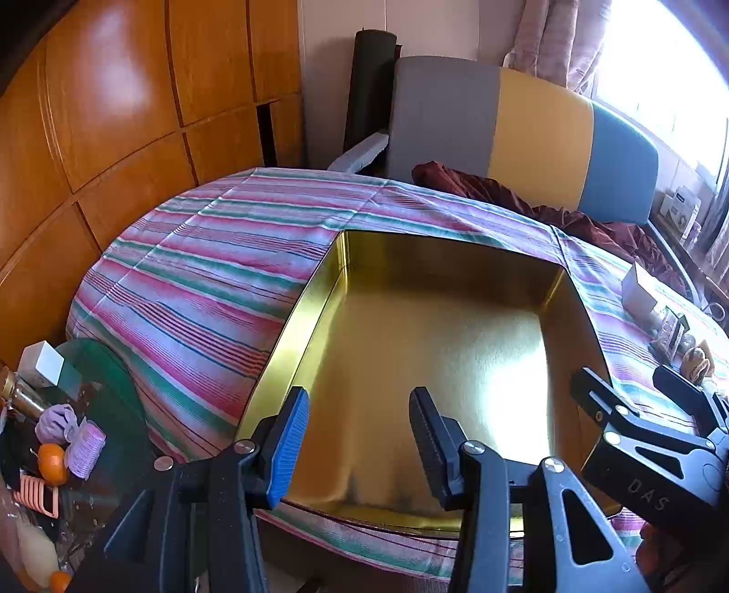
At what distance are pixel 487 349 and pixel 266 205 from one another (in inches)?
17.05

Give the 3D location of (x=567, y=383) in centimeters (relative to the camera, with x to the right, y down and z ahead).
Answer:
(20.8, 6.5, 21.6)

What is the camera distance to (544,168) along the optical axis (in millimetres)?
709

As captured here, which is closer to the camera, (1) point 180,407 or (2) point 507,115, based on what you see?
(1) point 180,407

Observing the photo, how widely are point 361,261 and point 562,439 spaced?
289mm

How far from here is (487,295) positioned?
299 mm

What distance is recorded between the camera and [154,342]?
10.06 inches

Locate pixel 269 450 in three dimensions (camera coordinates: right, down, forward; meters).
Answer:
(-0.027, 0.040, 0.075)

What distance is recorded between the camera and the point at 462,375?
0.773ft

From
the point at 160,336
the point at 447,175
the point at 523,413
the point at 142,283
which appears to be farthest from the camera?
the point at 447,175

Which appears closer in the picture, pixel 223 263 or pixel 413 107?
pixel 223 263

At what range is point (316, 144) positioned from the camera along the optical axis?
1.21 meters

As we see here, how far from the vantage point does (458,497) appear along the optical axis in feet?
0.20

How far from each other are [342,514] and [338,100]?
1.42m

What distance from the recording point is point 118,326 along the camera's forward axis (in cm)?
26.8

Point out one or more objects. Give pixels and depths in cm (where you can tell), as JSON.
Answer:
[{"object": "low glass side table", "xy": [91, 411]}, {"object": "empty gold metal tin", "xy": [410, 347], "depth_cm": 25.8}]

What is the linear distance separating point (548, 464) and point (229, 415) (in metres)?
0.23

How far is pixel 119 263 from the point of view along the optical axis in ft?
1.25
